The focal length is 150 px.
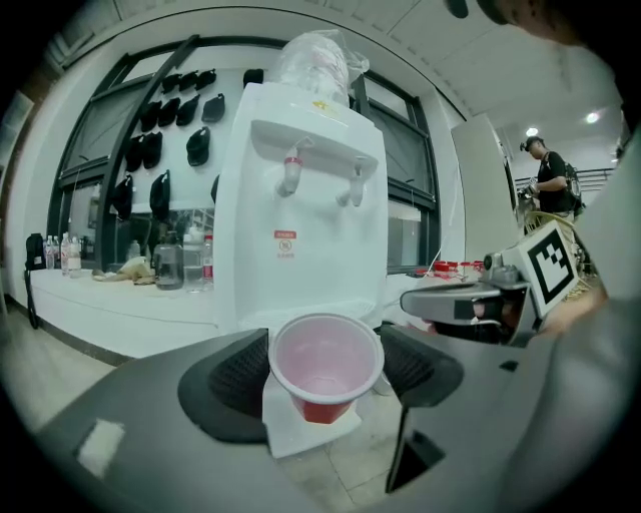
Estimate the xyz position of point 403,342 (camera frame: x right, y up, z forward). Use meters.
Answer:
(0.041, -0.044, 0.066)

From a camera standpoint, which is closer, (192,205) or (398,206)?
(192,205)

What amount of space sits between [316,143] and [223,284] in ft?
0.869

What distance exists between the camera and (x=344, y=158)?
0.267m

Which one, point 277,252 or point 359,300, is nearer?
point 277,252

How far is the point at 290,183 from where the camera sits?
7.29 inches

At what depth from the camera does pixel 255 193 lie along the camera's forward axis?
0.681 ft

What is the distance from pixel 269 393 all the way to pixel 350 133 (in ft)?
1.751

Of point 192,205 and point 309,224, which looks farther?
point 192,205

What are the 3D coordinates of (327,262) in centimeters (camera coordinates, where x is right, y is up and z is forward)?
(0.9, -1.1, 26.6)

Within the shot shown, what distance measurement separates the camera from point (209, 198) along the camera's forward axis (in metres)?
0.702

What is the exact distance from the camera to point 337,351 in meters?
0.091

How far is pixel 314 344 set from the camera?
3.65 inches

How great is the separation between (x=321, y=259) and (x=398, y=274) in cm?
108.9

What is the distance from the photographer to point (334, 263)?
0.273 meters

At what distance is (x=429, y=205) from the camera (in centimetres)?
125.0

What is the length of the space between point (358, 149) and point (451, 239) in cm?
145.0
